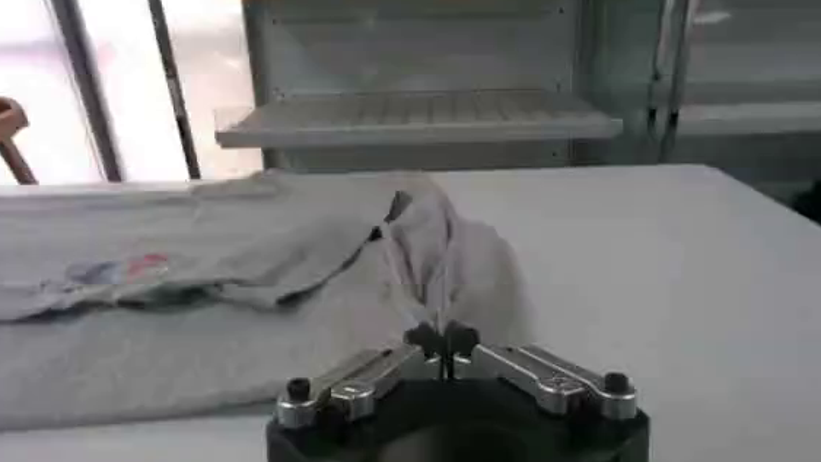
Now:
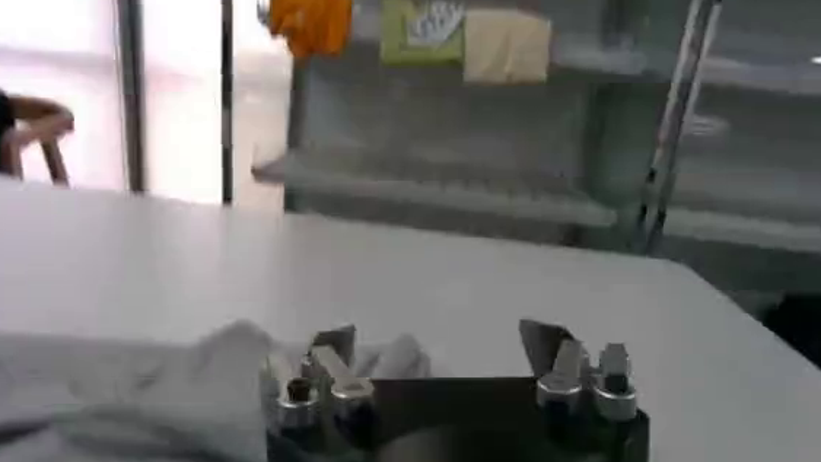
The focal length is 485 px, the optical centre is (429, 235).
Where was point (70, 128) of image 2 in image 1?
[25, 124]
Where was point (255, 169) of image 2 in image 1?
[219, 134]
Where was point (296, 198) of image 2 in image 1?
[276, 161]
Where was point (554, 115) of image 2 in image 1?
[541, 21]
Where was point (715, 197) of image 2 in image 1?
[729, 86]
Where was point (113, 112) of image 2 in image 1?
[69, 99]
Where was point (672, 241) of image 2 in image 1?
[688, 142]
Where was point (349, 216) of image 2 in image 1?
[336, 169]
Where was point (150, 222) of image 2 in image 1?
[74, 215]
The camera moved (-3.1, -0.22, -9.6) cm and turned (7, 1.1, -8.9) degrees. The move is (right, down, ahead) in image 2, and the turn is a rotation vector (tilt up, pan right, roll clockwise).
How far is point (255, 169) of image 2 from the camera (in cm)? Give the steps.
In image 1: (219, 134)
Lens distortion: small
With the camera's turn undone = (219, 134) rotated by (-7, -1.1, 8.9) degrees = (226, 162)
Parallax in x = 226 - 255 = -29 px
Pixels from centre = 226 - 429 = -203 px
Depth = (focal length * move right - pixels from centre * move ahead) / parallax = (485 * (-3.1) - (-203) * (-9.6)) / (-29) = (-1503.5 - 1948.8) / (-29) = -3452.3 / (-29) = 119.0 cm
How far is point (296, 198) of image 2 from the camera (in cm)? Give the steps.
In image 1: (276, 161)
Lens distortion: small
With the camera's turn undone = (276, 161) rotated by (-7, -1.1, 8.9) degrees = (277, 197)
Parallax in x = 277 - 296 = -19 px
Pixels from centre = 277 - 429 = -152 px
Depth = (focal length * move right - pixels from centre * move ahead) / parallax = (485 * (-3.1) - (-152) * (-9.6)) / (-19) = (-1503.5 - 1459.2) / (-19) = -2962.7 / (-19) = 155.9 cm
